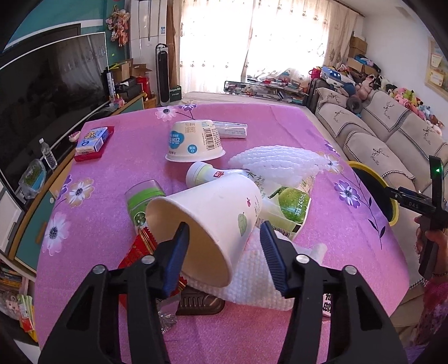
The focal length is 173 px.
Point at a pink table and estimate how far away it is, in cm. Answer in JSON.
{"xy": [280, 126], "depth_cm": 38.8}
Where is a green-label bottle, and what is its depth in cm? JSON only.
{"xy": [290, 204], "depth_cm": 16.0}
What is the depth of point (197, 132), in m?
0.221
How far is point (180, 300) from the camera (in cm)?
11.6
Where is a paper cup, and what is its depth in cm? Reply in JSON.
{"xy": [207, 224], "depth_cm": 9.3}
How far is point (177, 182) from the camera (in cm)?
24.5
